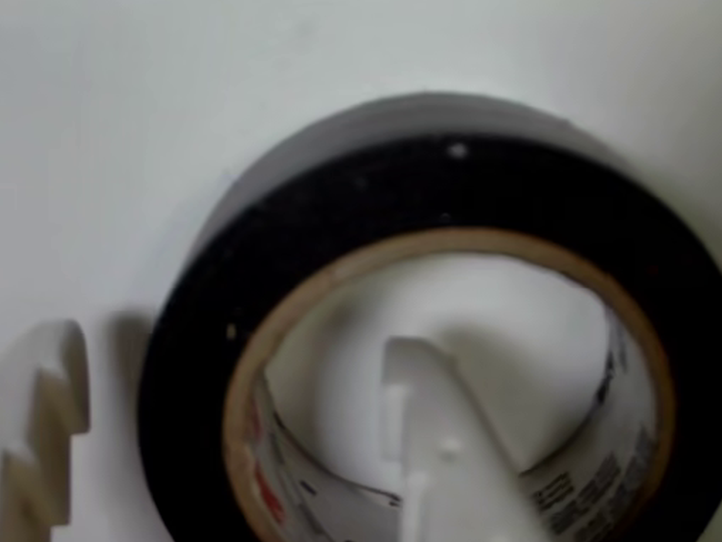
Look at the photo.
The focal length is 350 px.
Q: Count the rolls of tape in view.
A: There is one roll of tape.
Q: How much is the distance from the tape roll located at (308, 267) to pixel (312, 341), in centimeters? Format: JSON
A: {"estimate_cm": 3.7}
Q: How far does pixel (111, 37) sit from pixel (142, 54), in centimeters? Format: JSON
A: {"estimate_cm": 1.0}
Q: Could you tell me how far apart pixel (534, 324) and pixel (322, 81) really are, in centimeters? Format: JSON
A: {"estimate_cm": 9.4}
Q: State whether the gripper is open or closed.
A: The gripper is open.
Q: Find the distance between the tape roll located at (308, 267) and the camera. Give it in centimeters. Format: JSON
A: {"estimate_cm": 7.8}
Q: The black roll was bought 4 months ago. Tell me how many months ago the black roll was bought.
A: 4 months ago
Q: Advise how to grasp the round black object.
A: Pinch its ring wall, one finger inside the hole.
